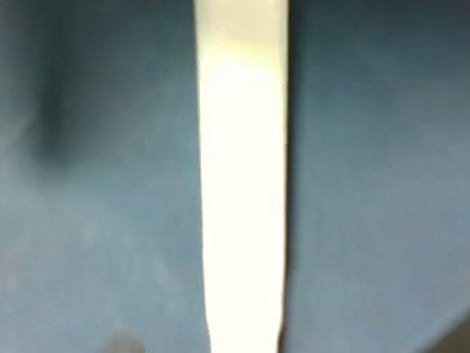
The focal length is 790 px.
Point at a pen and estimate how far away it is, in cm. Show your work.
Pixel: (242, 158)
Endpoints: (199, 137), (287, 137)
Apparent size = 287 - 199 = 88 px
Real size ≈ 1.6 cm
Depth = focal length · real size / apparent size = 790 · 1.6 / 88 = 14.4 cm
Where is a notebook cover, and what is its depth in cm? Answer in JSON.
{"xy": [8, 92], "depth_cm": 14.9}
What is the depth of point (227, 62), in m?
0.14
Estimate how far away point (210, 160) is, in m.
0.15
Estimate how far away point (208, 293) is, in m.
0.16
